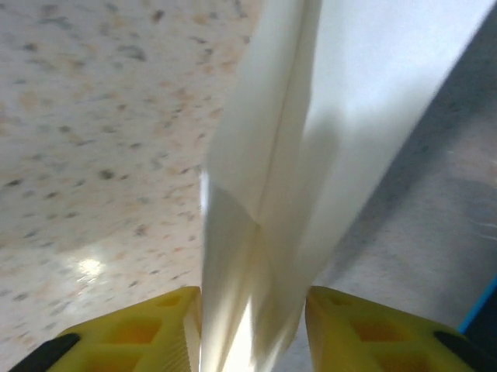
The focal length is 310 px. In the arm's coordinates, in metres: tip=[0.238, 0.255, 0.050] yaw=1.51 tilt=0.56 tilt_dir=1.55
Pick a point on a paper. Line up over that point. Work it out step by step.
Paper: pixel (340, 75)
Going straight down, the gripper lands at: (203, 241)
Offset right in the image: about 0.063 m
Offset up in the image: about 0.060 m
Image right, in the arm's axes = (cos(yaw), sin(yaw)) = (cos(1.51), sin(1.51)) = (0.061, 0.998)
Image up, in the arm's axes = (-sin(yaw), cos(yaw)) = (-0.998, 0.061)
Move = offset right * image right + offset up * image up = 0.063 * (0.061, 0.998) + 0.060 * (-0.998, 0.061) = (-0.056, 0.067) m
New position = tip + move = (0.238, 0.255) + (-0.056, 0.067) = (0.182, 0.322) m
Distance to move = sqrt((-0.056)^2 + 0.067^2) = 0.087 m
Lined up before the move (within 0.02 m)? 0.087 >= 0.02, so no
